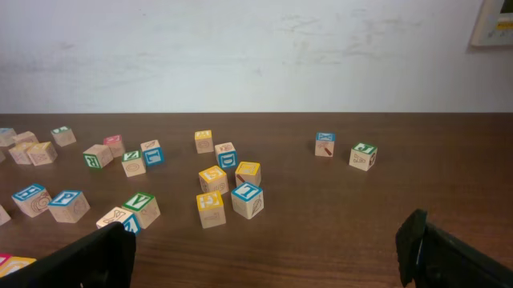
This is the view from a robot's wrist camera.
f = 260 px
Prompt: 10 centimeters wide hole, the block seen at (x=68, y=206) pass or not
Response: yes

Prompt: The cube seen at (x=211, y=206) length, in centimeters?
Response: 4.1

